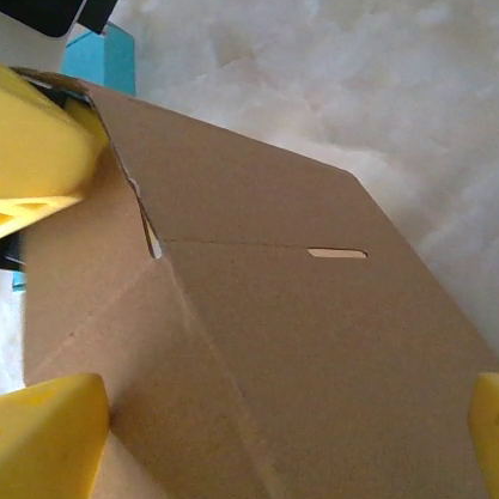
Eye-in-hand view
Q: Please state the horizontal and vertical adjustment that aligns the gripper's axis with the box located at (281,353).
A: 0.1 cm left; 1.0 cm up
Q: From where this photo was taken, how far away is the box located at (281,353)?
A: 9.1 cm
